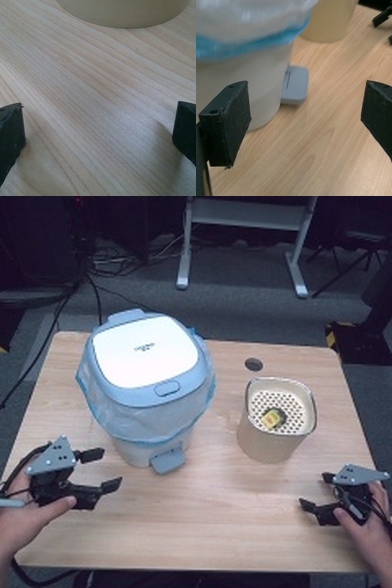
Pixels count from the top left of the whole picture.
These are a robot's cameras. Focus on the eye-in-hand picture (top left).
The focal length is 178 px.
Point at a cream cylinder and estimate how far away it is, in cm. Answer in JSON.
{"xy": [121, 10], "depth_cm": 13.1}
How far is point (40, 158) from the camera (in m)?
0.095
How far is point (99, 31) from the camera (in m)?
0.142
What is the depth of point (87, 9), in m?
0.138
